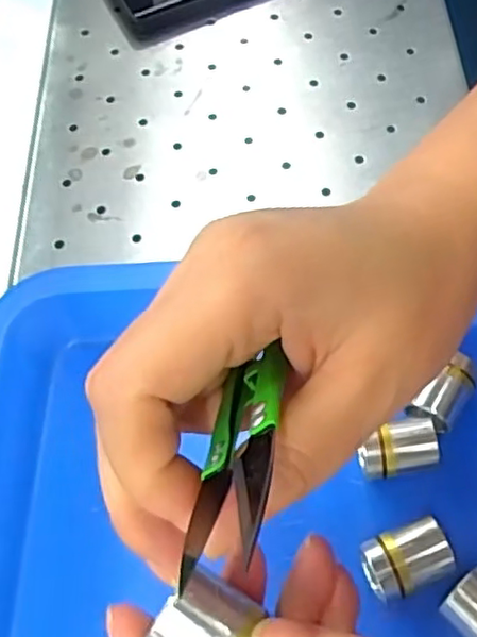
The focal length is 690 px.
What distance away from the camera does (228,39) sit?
0.417 m

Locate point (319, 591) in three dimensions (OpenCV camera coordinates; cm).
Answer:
(2.2, 7.5, 19.1)

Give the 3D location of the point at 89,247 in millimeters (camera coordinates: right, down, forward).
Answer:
(-75, -37, 360)

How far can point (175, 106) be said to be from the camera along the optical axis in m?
0.396

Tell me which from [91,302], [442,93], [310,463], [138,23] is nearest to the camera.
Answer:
[310,463]

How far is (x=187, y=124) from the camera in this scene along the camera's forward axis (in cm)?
38.9

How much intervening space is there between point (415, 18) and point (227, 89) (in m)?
0.125

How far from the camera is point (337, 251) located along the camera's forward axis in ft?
0.514

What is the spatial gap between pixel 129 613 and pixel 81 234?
22.1 cm

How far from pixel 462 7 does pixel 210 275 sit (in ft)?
4.935

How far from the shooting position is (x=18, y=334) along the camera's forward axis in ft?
1.023

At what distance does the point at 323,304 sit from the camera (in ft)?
0.508

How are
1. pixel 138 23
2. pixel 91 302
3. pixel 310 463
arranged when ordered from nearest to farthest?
pixel 310 463 < pixel 91 302 < pixel 138 23

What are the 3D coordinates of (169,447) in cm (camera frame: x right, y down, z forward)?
(-1.4, 2.7, 14.8)

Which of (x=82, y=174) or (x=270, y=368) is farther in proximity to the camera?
(x=82, y=174)

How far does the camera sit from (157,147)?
1.264 ft

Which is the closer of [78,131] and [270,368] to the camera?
[270,368]

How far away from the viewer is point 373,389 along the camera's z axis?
0.522 feet

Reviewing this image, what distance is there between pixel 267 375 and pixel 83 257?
219 millimetres

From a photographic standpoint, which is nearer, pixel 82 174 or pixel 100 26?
pixel 82 174

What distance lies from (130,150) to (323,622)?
276mm

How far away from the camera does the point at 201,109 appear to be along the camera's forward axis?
0.391m

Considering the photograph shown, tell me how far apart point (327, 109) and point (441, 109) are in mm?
64
